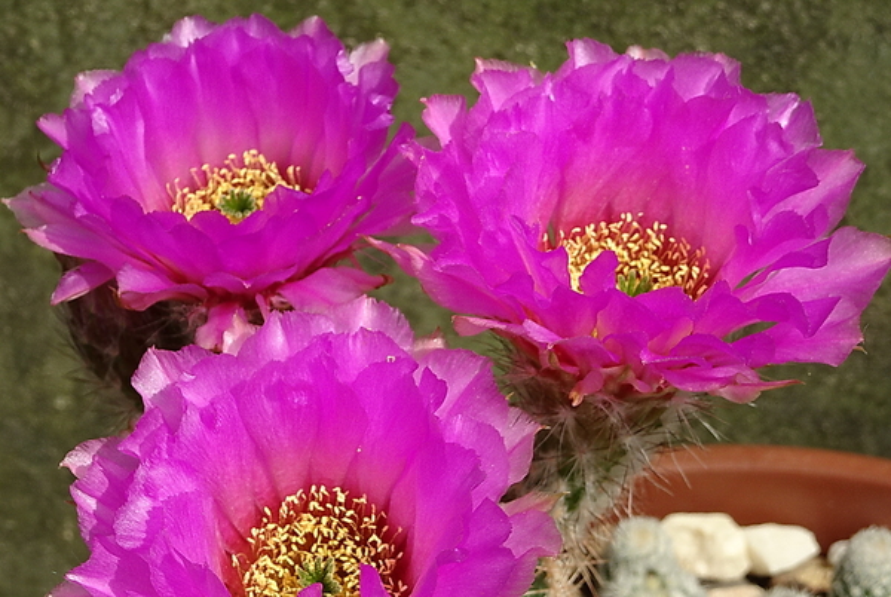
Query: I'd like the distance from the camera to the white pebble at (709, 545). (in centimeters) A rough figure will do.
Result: 31 cm
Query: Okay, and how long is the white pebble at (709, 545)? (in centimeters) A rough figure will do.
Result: 2 cm
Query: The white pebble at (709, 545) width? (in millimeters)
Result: 14 mm
